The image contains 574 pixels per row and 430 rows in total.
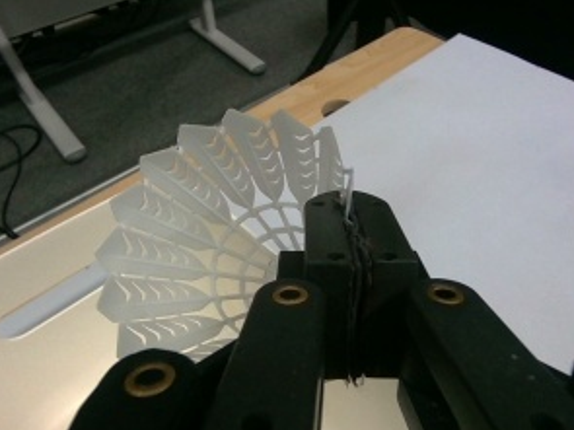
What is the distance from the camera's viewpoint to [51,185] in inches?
53.63

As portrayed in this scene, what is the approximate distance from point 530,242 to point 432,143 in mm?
155

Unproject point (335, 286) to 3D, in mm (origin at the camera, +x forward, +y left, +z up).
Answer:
(82, -9, -14)

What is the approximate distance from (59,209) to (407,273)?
1.414 m

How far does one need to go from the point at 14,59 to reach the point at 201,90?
2.052 ft

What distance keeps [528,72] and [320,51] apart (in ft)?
3.740

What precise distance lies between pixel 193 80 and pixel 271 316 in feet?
5.763

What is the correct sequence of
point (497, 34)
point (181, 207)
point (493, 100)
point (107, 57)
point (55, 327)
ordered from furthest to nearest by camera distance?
point (107, 57) → point (497, 34) → point (493, 100) → point (55, 327) → point (181, 207)

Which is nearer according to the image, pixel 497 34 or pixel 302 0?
pixel 497 34

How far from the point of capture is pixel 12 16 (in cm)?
144.0

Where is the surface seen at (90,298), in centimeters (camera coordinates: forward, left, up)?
(27.2, 12.5, -5.3)

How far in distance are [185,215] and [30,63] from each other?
2039 millimetres

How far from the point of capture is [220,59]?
1.784 m

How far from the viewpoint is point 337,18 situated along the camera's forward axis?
1.599 meters

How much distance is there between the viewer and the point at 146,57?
1.815 m

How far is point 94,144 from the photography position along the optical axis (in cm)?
147.2

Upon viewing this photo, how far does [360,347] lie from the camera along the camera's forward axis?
0.275ft

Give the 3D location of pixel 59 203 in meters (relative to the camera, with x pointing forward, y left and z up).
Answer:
(1.316, 0.699, 0.036)

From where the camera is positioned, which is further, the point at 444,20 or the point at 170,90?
the point at 170,90

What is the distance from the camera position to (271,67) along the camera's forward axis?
1741 millimetres

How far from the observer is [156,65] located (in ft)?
5.807

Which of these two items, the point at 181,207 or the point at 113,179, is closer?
the point at 181,207

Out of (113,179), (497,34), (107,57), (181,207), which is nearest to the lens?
(181,207)
